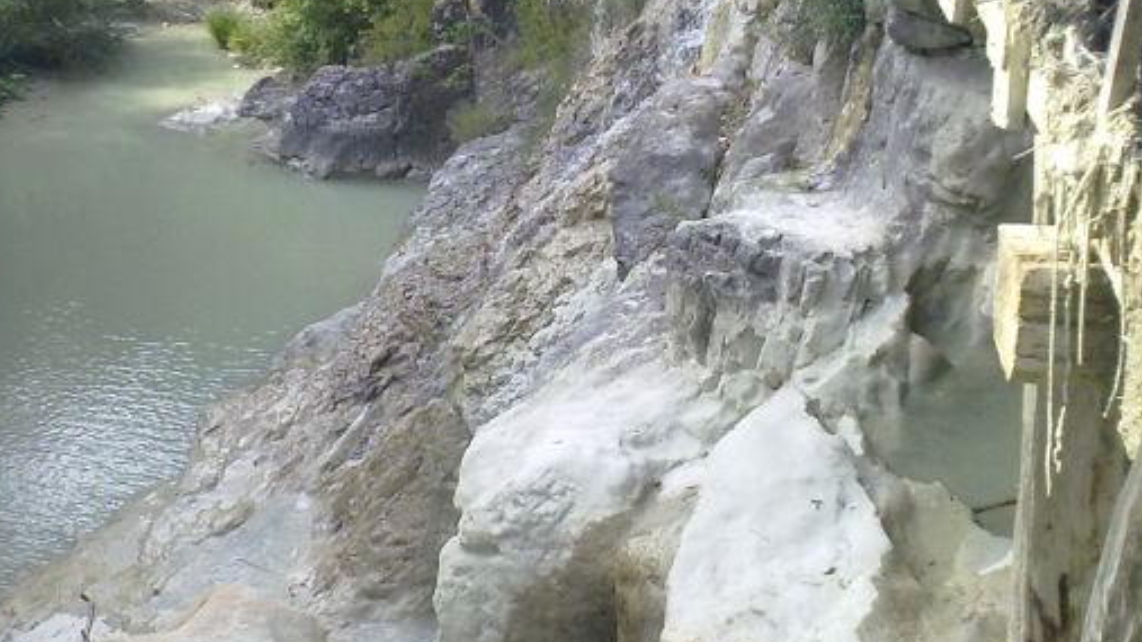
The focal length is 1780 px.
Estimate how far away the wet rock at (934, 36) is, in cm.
627.0
